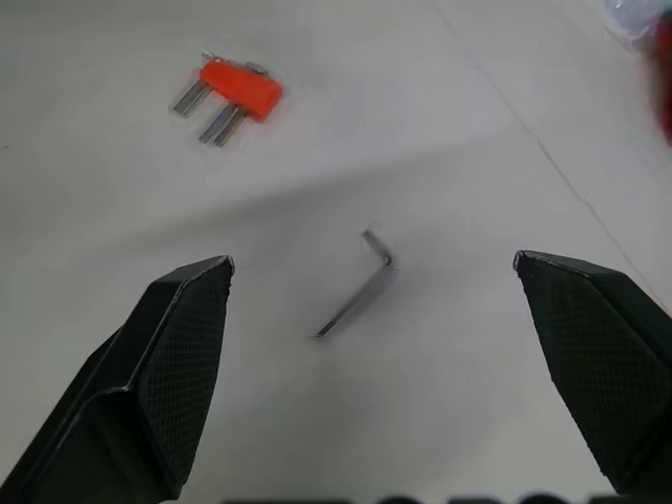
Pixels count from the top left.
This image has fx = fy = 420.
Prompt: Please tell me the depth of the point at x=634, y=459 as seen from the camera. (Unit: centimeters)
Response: 6.3

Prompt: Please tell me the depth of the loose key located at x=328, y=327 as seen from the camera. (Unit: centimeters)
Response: 20.7

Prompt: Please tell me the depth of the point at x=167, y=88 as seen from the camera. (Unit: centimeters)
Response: 25.5

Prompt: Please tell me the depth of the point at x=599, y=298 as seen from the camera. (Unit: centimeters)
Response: 7.1

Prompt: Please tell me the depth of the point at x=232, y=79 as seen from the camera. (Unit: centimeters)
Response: 25.6

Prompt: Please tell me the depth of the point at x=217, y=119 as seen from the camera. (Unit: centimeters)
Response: 25.7

